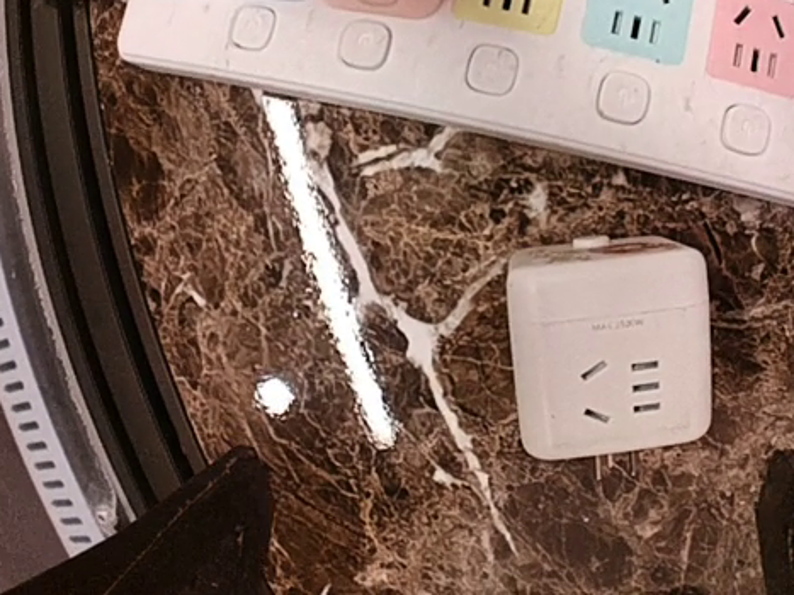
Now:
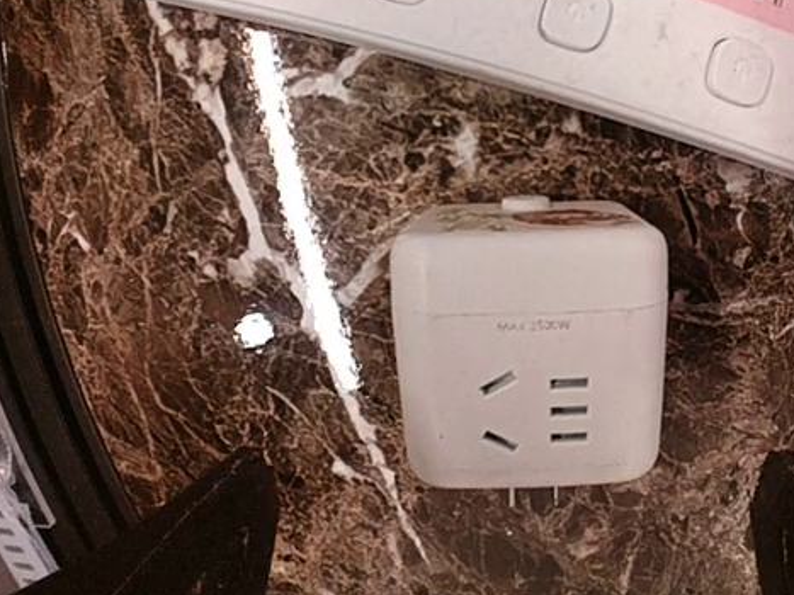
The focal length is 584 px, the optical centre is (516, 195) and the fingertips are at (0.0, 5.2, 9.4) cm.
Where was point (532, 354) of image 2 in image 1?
[618, 346]
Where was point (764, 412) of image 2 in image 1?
[787, 397]
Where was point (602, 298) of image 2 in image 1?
[665, 300]
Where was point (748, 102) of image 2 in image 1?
[754, 152]
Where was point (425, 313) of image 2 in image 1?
[539, 322]
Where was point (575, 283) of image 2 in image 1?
[645, 291]
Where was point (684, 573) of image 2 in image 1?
[734, 545]
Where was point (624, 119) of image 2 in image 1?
[661, 172]
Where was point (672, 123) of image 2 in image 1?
[699, 172]
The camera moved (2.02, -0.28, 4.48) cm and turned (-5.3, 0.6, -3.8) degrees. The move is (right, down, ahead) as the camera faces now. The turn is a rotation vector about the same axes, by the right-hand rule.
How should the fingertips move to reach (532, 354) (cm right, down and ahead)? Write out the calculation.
Same point in image 1: (618, 346)
Lens distortion: small
Without the rotation = (618, 346) rotated by (5.3, -0.6, 3.8) degrees = (602, 295)
Parallax in x = 602 - 532 = 70 px
Pixels from centre = 602 - 516 = 86 px
Depth = (focal length * move right - pixels from centre * move ahead) / parallax = (584 * 2.02 - 86 * 4.48) / 70 = (1179.68 - 385.28) / 70 = 794.4 / 70 = 11.3 cm
Right of the camera = (x - centre x) * depth / focal length = (532 - 516) * 11.3 / 584 = 0.3 cm
Down from the camera = (y - centre y) * depth / focal length = (354 - 195) * 11.3 / 584 = 3.1 cm
From the fingertips = (right, down, depth) - fingertips = (0.3, 3.1, 11.3) - (0.0, 5.2, 9.4) = (0.3, -2.1, 1.9) cm
Between the fingers? no
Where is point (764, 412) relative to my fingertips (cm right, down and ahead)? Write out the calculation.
Same point in image 1: (787, 397)
Lens distortion: too large to triangulate
Depth: about 17.4 cm
Right of the camera: about 8.3 cm
Down from the camera: about 7.3 cm
From the fingertips = (right, down, depth) - fingertips = (8.3, 7.3, 17.4) - (0.0, 5.2, 9.4) = (8.3, 2.1, 8.0) cm
Between the fingers? no
